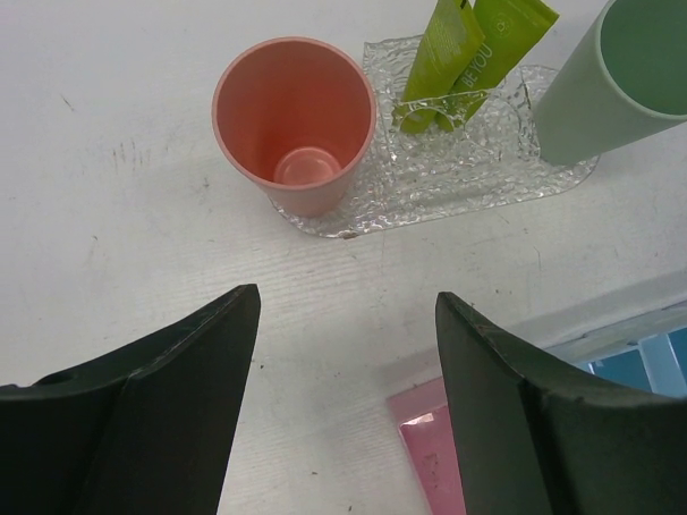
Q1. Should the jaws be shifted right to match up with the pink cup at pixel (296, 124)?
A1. no

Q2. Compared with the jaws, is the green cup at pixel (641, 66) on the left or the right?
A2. right

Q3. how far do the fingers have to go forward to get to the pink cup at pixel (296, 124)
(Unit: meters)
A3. around 0.198 meters

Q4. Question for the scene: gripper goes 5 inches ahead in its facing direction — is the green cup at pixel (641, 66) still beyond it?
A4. yes

